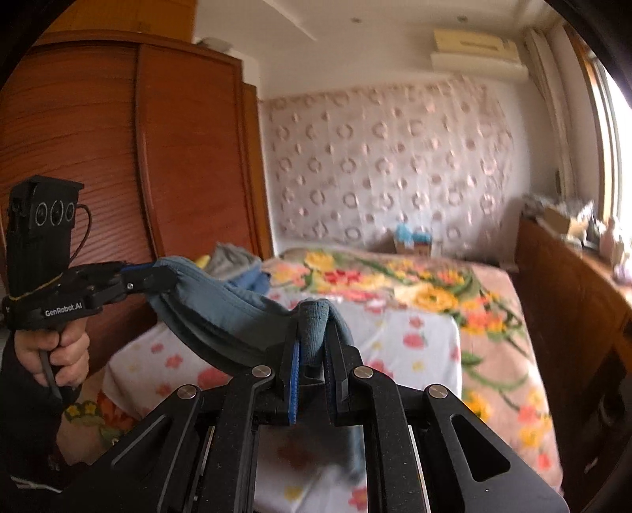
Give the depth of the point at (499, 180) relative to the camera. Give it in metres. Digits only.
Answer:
1.489
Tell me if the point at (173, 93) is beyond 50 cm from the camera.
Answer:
Yes
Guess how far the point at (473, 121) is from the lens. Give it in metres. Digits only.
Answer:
1.417
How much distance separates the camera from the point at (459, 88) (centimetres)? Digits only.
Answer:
134.1
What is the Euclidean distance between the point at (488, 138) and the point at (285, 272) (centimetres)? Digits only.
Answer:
193.8
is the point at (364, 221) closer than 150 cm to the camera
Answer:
No
